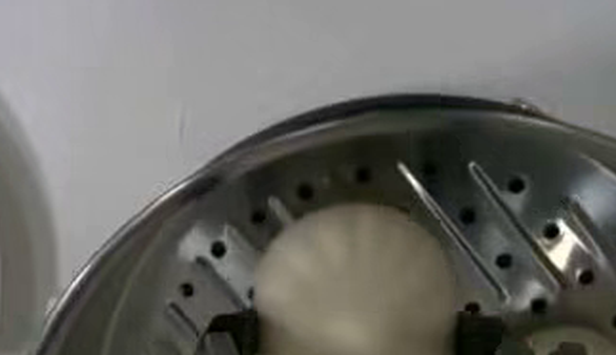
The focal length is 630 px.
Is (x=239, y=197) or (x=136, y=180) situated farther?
(x=136, y=180)

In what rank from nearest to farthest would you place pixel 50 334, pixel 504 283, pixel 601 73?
pixel 50 334 < pixel 504 283 < pixel 601 73

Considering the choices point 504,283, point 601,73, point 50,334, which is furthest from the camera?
point 601,73

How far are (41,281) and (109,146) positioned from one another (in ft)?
0.352

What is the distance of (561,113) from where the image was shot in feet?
1.273

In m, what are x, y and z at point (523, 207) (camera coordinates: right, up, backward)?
(0.089, -0.012, -0.254)

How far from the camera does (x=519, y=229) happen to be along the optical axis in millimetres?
256

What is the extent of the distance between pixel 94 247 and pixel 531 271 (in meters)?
0.290

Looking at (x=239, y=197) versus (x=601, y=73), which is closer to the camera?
(x=239, y=197)

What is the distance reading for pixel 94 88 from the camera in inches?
16.03

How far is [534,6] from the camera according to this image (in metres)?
0.380

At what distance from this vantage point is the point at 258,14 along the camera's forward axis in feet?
1.288

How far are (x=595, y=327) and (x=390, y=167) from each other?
0.362 ft

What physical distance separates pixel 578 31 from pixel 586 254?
0.602ft

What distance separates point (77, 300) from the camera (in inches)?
7.93

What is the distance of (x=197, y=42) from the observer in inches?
15.66

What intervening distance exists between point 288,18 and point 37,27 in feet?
0.531

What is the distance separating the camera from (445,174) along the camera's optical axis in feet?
0.839

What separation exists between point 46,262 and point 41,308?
0.034 m

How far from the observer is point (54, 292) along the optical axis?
1.420 ft

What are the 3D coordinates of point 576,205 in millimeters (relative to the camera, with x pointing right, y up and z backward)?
(109, -11, -250)

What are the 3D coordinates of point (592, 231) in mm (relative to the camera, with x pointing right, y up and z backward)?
(117, -22, -252)

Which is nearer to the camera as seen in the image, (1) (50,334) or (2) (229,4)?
(1) (50,334)
